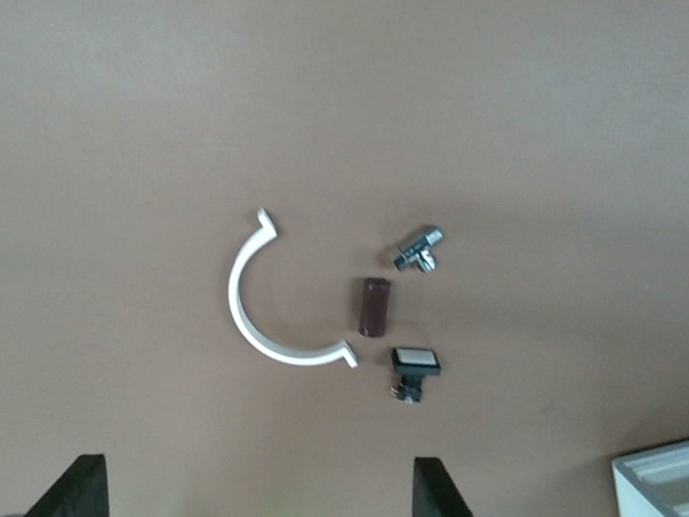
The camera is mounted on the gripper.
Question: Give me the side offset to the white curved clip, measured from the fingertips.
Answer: Right: 6.3 cm

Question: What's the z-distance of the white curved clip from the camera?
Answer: 58.4 cm

